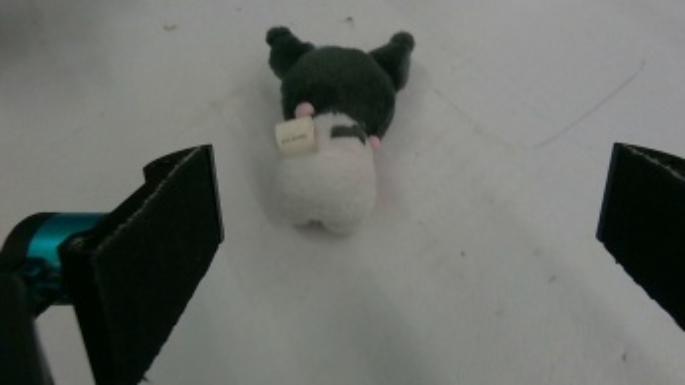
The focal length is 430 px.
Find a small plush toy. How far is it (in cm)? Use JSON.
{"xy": [340, 82], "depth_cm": 21.9}
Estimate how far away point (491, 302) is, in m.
0.20
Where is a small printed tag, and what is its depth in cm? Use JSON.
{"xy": [294, 131], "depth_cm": 19.2}
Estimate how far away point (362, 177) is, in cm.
19.7
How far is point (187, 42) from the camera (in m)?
0.32
